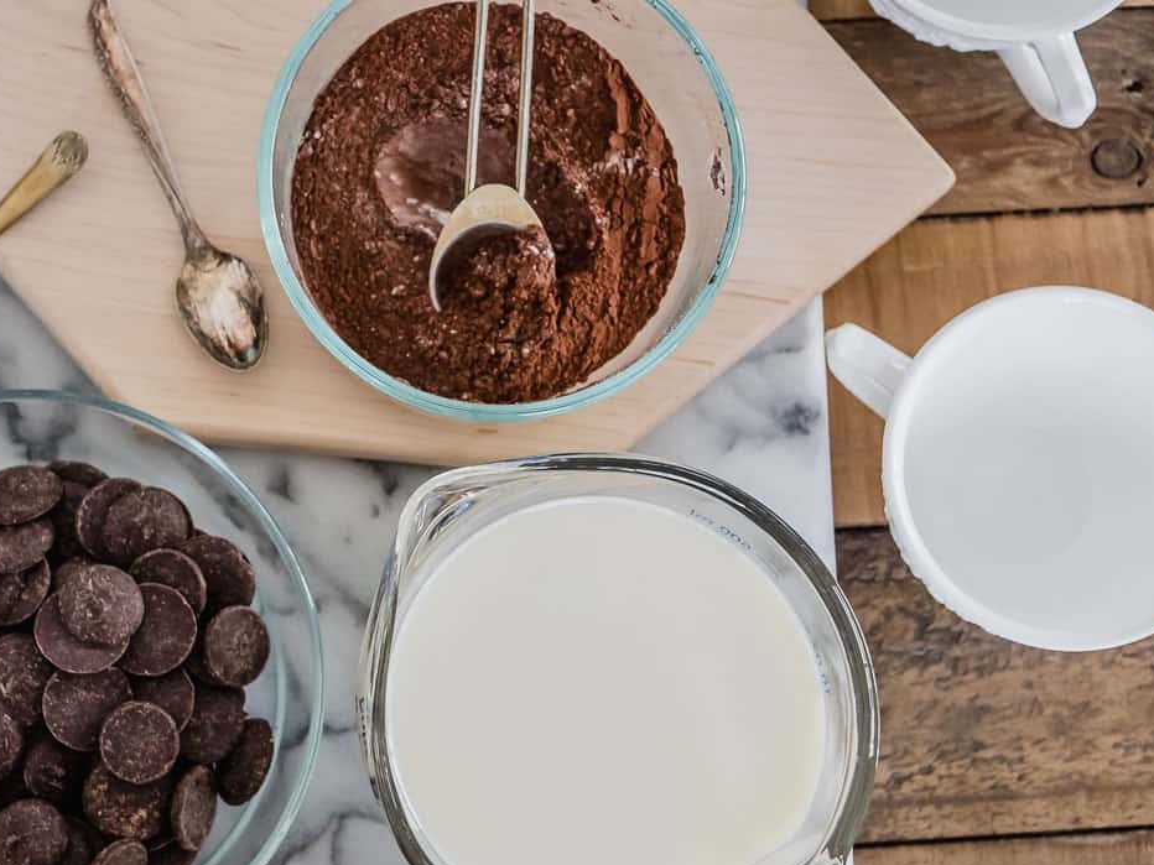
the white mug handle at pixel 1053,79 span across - 3.0 cm
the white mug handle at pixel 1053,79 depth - 65.8 cm
